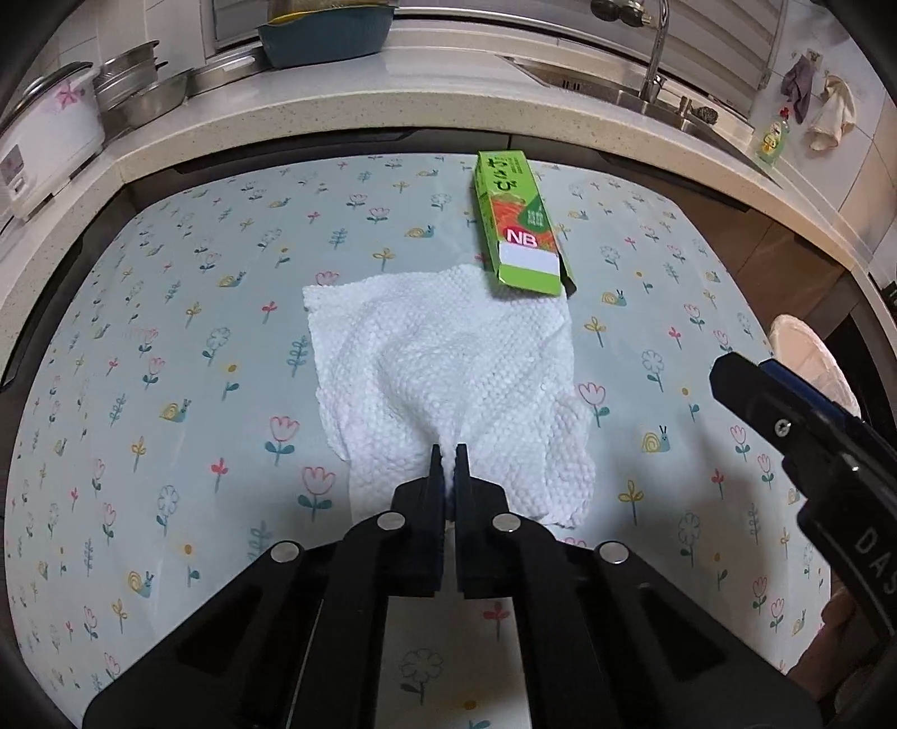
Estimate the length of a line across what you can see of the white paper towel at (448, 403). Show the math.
Real span: about 11.9 cm
Opposite edges: (322, 421), (573, 387)
Span in the image = sqrt((573 - 322)^2 + (421 - 387)^2) = 253 px
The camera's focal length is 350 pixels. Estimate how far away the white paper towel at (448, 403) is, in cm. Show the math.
Depth = focal length * real span / span in the image = 350 * 11.9 / 253 = 16.5 cm
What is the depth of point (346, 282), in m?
0.20
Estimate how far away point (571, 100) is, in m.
0.30
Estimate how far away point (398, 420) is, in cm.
14.6
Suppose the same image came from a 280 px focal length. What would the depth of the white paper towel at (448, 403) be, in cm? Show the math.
Depth = focal length * real span / span in the image = 280 * 11.9 / 253 = 13.2 cm
